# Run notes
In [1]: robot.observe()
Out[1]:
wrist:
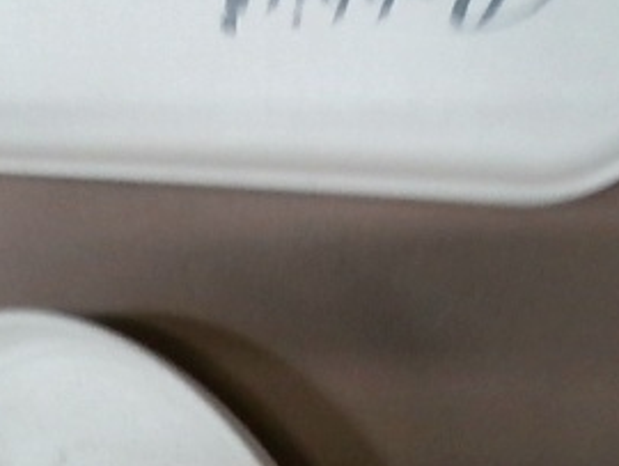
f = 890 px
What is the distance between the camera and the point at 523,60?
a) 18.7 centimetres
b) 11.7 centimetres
a) 18.7 centimetres
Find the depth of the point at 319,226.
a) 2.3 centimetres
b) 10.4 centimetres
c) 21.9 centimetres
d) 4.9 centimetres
c) 21.9 centimetres
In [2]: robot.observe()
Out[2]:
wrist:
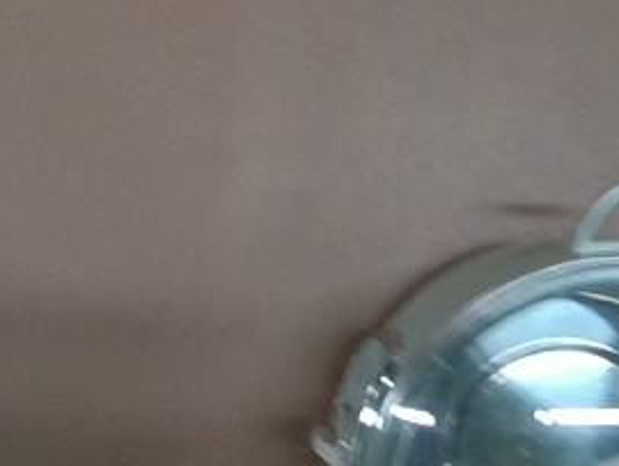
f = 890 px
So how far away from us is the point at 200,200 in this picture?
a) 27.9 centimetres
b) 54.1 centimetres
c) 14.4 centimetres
b) 54.1 centimetres
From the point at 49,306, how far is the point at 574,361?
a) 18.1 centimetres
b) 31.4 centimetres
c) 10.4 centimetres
b) 31.4 centimetres
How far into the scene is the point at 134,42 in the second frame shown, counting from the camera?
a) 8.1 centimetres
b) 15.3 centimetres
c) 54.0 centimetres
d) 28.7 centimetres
c) 54.0 centimetres
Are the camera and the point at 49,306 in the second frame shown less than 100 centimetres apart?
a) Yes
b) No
a) Yes
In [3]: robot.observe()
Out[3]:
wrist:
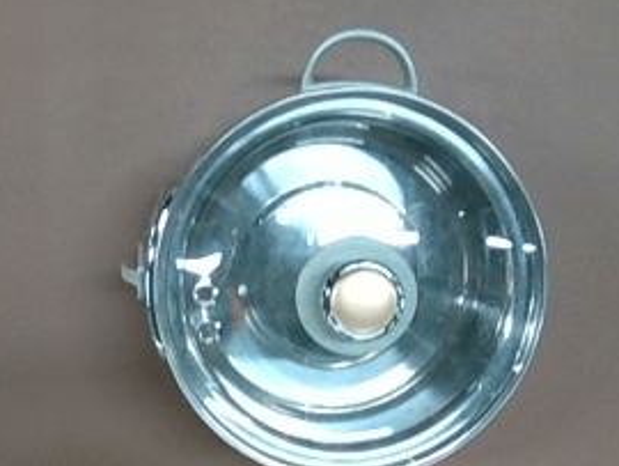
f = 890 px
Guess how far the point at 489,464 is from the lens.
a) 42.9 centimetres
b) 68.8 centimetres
b) 68.8 centimetres
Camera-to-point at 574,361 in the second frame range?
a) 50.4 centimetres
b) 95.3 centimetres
a) 50.4 centimetres
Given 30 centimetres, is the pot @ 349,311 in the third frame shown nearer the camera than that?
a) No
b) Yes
a) No
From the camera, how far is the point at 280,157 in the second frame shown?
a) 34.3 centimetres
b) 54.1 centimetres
b) 54.1 centimetres
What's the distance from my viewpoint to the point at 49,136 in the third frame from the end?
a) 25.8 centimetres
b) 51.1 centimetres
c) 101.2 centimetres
a) 25.8 centimetres
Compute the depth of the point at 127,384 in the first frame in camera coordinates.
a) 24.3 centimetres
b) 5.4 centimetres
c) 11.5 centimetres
a) 24.3 centimetres
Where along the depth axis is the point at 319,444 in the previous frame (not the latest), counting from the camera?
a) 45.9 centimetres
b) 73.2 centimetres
a) 45.9 centimetres
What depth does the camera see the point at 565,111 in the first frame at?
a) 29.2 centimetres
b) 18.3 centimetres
b) 18.3 centimetres
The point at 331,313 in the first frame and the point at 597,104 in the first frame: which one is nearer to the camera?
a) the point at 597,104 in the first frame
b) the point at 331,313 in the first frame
a) the point at 597,104 in the first frame
